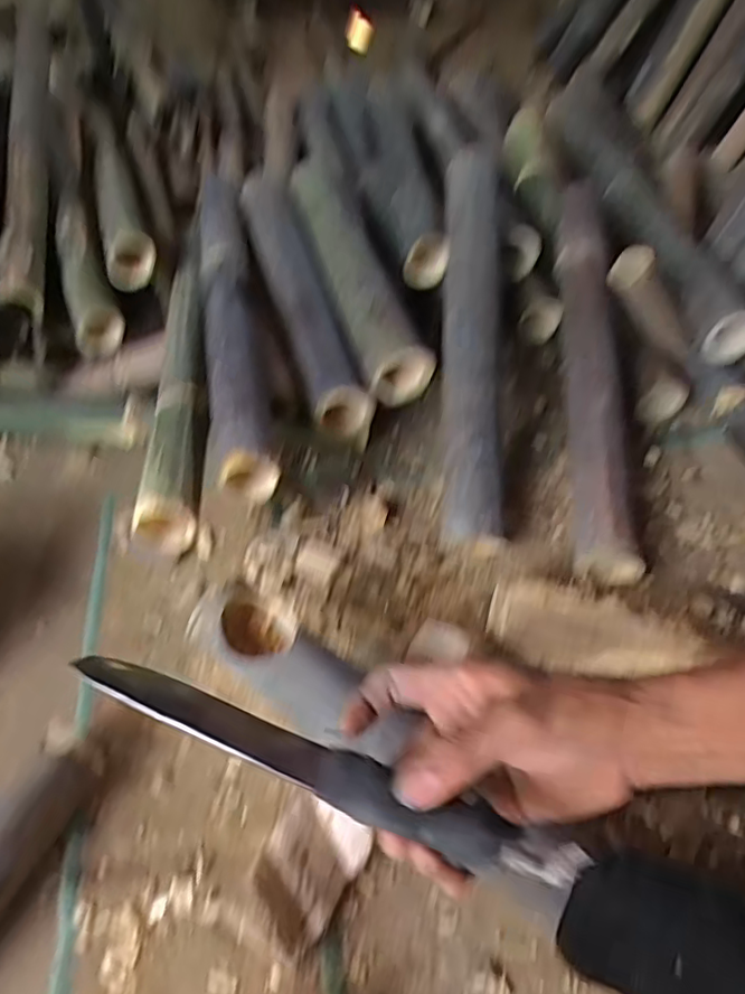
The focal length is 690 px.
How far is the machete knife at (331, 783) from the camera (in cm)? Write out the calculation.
Edges: (73, 662), (574, 878)
Actual span parallel to the image plane ≈ 28.6 cm
Span in pixels = √((574 - 73)² + (878 - 662)²) = 546 px
Depth = focal length × actual span / span in pixels = 690 × 28.6 / 546 = 36.1 cm
